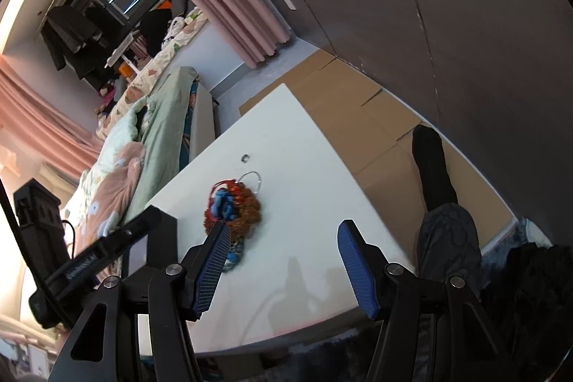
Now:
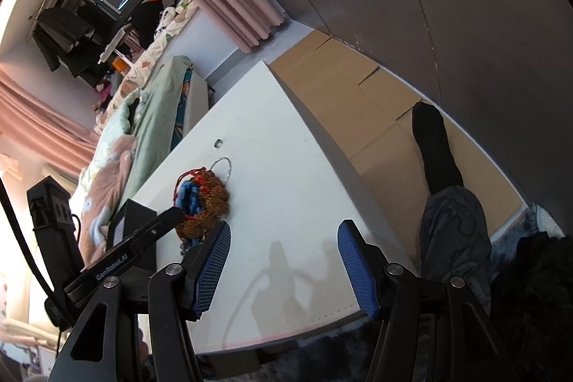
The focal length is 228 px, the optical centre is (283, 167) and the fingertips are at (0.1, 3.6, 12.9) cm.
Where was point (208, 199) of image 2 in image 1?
[242, 208]
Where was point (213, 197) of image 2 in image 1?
[247, 207]
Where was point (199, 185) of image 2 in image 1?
[234, 195]
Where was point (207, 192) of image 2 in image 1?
[242, 202]
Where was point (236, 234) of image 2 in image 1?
[265, 242]
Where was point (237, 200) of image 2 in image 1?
[268, 210]
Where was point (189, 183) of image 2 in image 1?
[224, 192]
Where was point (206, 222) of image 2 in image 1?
[242, 228]
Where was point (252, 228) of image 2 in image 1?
[279, 238]
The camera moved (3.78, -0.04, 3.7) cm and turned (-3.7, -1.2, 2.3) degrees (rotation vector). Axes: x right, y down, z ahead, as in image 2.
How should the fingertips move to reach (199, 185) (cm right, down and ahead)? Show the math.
In image 1: (234, 195)
Lens distortion: too large to triangulate
Estimated depth ≈ 22.7 cm
Right of the camera ≈ -8.8 cm
Down from the camera ≈ 1.9 cm
From the fingertips = (right, down, depth) − fingertips = (-8.8, 1.9, 22.7) − (0.1, 3.6, 12.9) = (-8.9, -1.7, 9.8) cm
Between the fingers? no
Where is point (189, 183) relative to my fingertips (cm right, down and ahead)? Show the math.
In image 1: (224, 192)
Lens distortion: too large to triangulate
Estimated depth ≈ 22.7 cm
Right of the camera ≈ -10.0 cm
Down from the camera ≈ 1.7 cm
From the fingertips = (right, down, depth) − fingertips = (-10.0, 1.7, 22.7) − (0.1, 3.6, 12.9) = (-10.1, -1.9, 9.8) cm
Between the fingers? no
